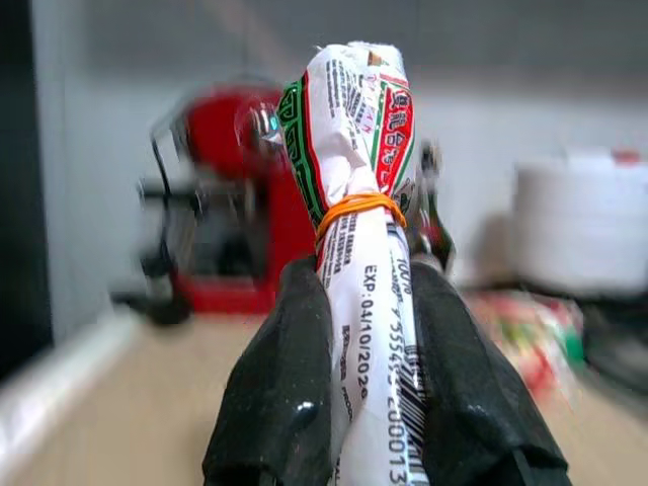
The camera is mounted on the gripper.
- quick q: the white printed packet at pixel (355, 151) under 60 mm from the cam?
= no
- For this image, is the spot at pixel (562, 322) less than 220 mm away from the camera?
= no
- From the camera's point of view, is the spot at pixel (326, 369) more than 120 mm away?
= no
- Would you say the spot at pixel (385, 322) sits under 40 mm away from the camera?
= no
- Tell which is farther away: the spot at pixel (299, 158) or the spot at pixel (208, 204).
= spot at pixel (208, 204)
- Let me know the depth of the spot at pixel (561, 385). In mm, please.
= 355
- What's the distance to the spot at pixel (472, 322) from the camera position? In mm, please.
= 67
